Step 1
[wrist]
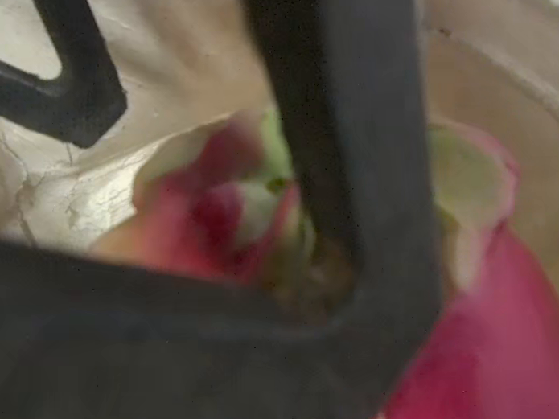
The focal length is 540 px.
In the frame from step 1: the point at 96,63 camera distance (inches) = 5.1
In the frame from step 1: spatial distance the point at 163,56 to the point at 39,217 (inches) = 4.1
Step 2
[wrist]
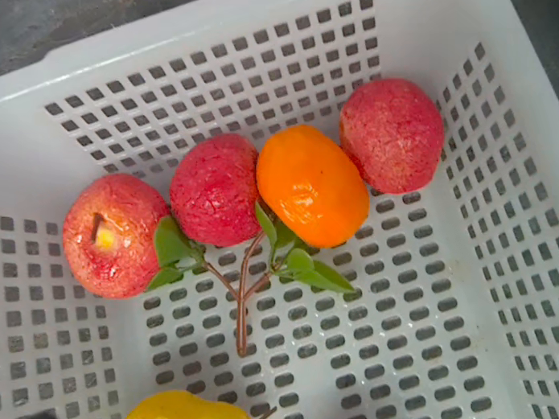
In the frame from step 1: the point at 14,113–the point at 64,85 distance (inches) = 0.5
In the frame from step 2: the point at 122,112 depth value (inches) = 10.7
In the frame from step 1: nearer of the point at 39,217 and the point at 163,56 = point at 163,56
